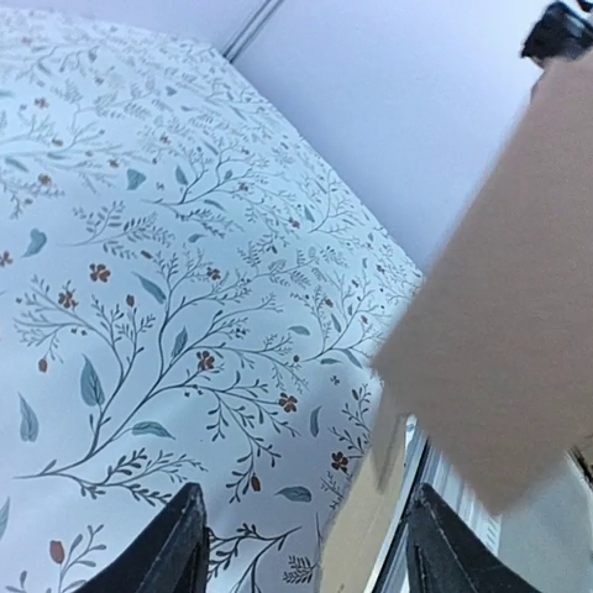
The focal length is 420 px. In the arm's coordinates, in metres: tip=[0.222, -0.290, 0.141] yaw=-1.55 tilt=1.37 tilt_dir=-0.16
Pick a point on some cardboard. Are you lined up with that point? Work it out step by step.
Cardboard: pixel (498, 314)
Spot straight below the gripper: (118, 563)
Offset right in the picture ≈ 0.037 m
Offset up in the picture ≈ 0.053 m
Picture right, in the arm's axes = (cos(yaw), sin(yaw)) = (cos(-1.55), sin(-1.55)) = (0.021, -1.000)
Picture up, in the arm's axes = (-sin(yaw), cos(yaw)) = (1.000, 0.021)
Move = offset right × picture right + offset up × picture up = 0.037 × (0.021, -1.000) + 0.053 × (1.000, 0.021) = (0.054, -0.036) m
New position = tip + move = (0.222, -0.290) + (0.054, -0.036) = (0.276, -0.326) m
Length of the move = √(0.054² + (-0.036)²) = 0.065 m
Lined up (within 0.02 m)? 0.065 ≥ 0.02, so no
